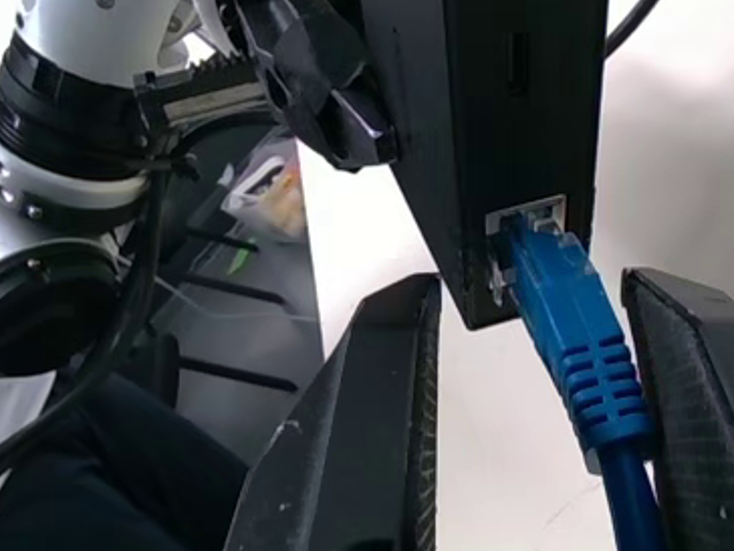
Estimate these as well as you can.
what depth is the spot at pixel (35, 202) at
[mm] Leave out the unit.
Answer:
286
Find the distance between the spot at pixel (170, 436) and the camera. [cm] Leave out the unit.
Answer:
94.4
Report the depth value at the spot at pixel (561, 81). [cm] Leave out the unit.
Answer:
9.6
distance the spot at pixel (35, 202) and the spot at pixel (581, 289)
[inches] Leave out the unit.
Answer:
9.4
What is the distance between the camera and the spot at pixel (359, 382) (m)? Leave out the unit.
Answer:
0.073
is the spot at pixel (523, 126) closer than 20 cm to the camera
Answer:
Yes.
